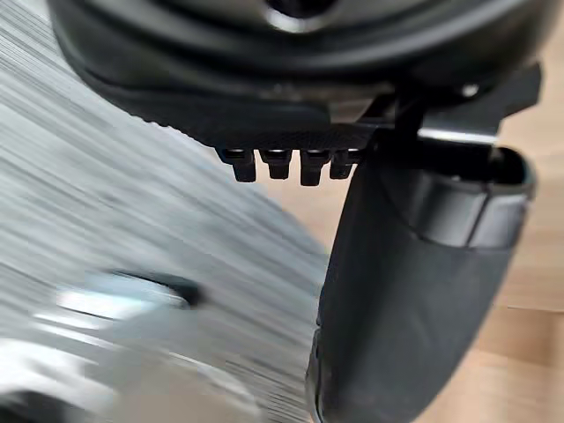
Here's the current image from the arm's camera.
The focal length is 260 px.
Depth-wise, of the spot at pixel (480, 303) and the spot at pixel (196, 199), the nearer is the spot at pixel (480, 303).
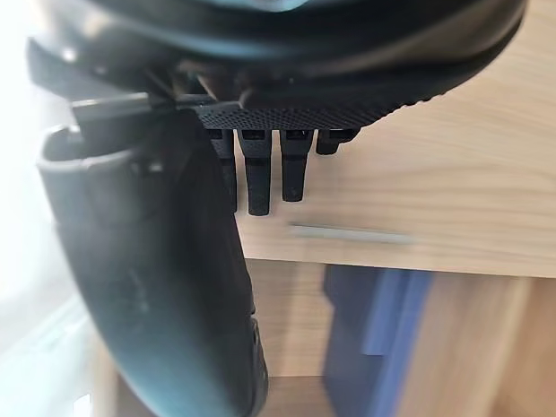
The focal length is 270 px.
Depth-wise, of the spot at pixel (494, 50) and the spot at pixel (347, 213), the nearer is the spot at pixel (494, 50).
